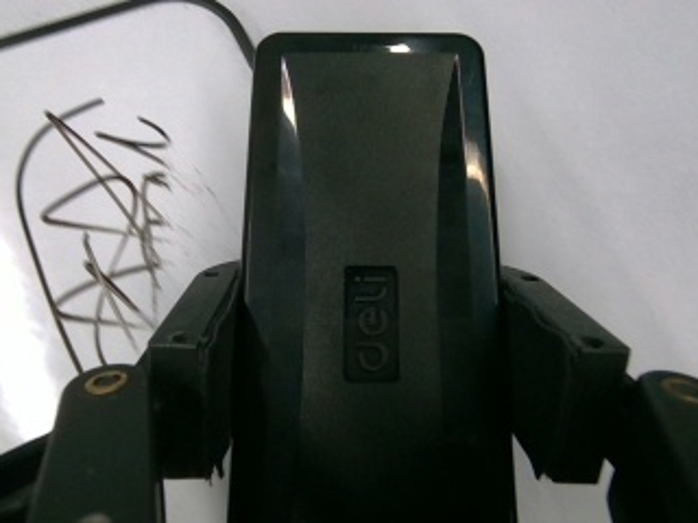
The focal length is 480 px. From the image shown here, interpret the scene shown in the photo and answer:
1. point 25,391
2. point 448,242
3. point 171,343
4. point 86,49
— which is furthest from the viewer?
point 86,49

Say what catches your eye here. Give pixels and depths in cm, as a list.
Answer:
- scribble (105, 238): 11.3 cm
- eraser (367, 197): 8.2 cm

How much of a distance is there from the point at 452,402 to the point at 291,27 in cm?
11.8

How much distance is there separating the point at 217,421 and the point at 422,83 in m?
0.067

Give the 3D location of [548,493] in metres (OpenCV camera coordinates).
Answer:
(0.044, 0.051, 0.107)

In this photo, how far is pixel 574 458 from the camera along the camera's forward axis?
0.068 metres

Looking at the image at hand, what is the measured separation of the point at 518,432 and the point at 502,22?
0.133m

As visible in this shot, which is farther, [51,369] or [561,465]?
[51,369]

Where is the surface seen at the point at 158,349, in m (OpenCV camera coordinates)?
(-0.025, 0.011, 0.059)

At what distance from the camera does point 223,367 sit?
0.069 m

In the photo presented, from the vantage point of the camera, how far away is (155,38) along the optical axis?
129 mm

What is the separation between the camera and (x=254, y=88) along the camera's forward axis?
0.085 m

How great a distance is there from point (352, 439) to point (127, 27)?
0.125 meters

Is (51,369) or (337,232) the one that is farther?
(51,369)

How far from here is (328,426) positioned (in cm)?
7.4

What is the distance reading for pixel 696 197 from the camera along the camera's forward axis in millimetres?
154

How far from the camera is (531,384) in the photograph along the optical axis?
0.240 feet

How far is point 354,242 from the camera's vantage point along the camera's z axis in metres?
0.080
